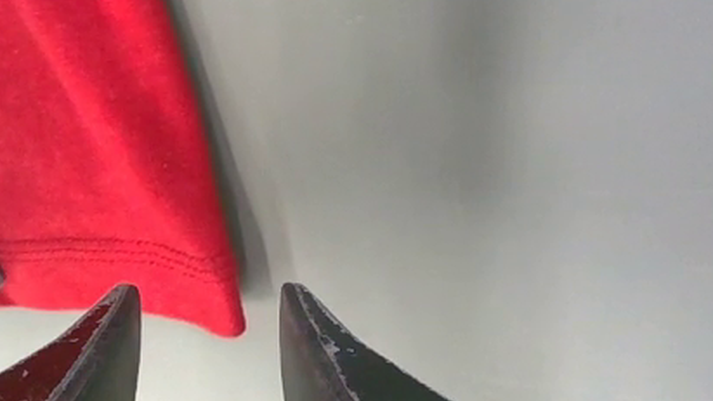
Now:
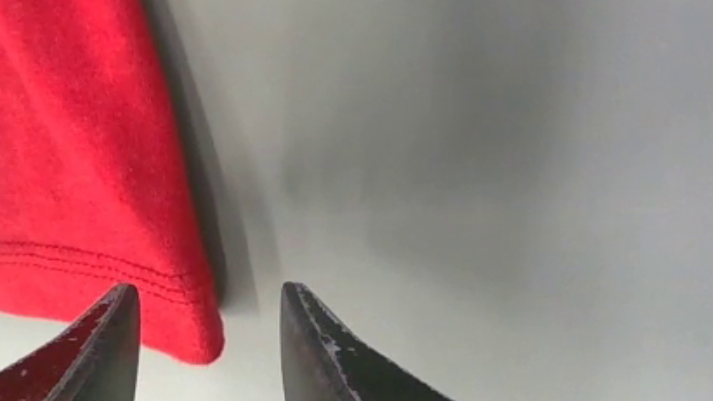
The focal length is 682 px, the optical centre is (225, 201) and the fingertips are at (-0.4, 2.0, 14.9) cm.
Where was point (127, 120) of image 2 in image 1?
[160, 123]
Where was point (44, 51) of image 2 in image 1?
[84, 65]
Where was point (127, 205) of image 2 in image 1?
[161, 198]
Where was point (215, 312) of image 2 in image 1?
[239, 293]
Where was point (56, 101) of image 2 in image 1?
[94, 109]
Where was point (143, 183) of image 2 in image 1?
[175, 177]
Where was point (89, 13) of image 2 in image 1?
[124, 32]
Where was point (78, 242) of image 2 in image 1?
[117, 233]
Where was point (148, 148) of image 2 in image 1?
[179, 146]
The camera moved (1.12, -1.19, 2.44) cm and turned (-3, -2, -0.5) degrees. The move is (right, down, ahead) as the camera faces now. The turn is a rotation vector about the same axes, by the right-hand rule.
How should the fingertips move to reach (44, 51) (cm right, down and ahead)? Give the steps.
In image 1: (84, 65)
Lens distortion: small
With the camera's turn undone = (84, 65) rotated by (3, 2, 0.5) degrees = (108, 27)
Parallax in x = 108 − 44 = 64 px
Pixels from centre = 108 − 225 = -117 px
Depth = (focal length × move right − pixels from centre × move ahead) ÷ parallax = (682 × 1.12 − (-117) × 2.44) ÷ 64 = (763.84 − (-285.48)) ÷ 64 = 1049.32 ÷ 64 = 16.4 cm
Right of the camera = (x − centre x) × depth ÷ focal length = (44 − 225) × 16.4 ÷ 682 = -4.4 cm
Down from the camera = (y − centre y) × depth ÷ focal length = (51 − 201) × 16.4 ÷ 682 = -3.6 cm
From the fingertips = (right, down, depth) − fingertips = (-4.4, -3.6, 16.4) − (-0.4, 2.0, 14.9) = (-4.0, -5.6, 1.5) cm
Is that point where the fingertips would close? no
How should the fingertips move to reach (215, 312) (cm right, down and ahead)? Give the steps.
In image 1: (239, 293)
Lens distortion: small
With the camera's turn undone = (239, 293) rotated by (3, 2, 0.5) degrees = (262, 257)
Parallax in y = 257 − 312 = -55 px
Pixels from centre = 257 − 201 = 56 px
Depth = (focal length × move down − pixels from centre × move ahead) ÷ parallax = (682 × (-1.19) − 56 × 2.44) ÷ (-55) = (-811.58 − 136.64) ÷ (-55) = -948.22 ÷ (-55) = 17.2 cm
Right of the camera = (x − centre x) × depth ÷ focal length = (215 − 225) × 17.2 ÷ 682 = -0.3 cm
Down from the camera = (y − centre y) × depth ÷ focal length = (312 − 201) × 17.2 ÷ 682 = 2.8 cm
From the fingertips = (right, down, depth) − fingertips = (-0.3, 2.8, 17.2) − (-0.4, 2.0, 14.9) = (0.1, 0.8, 2.3) cm
Is that point where the fingertips would close? no
